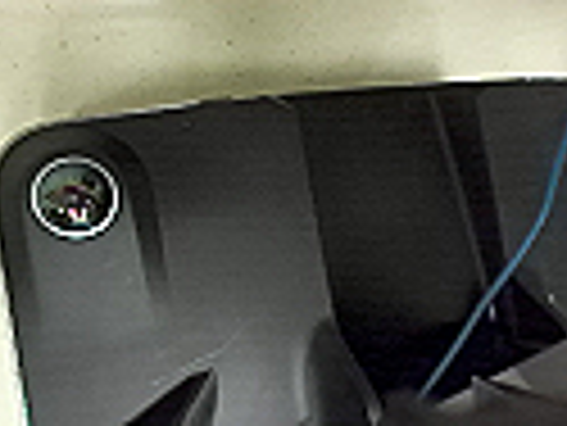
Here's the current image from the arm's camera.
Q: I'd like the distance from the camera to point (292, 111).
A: 0.332 m, roughly.
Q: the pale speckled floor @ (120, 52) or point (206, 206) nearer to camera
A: I'd say point (206, 206).
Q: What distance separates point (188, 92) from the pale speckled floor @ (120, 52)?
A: Straight line: 0.099 m.
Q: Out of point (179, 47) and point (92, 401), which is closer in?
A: Looks like point (92, 401).
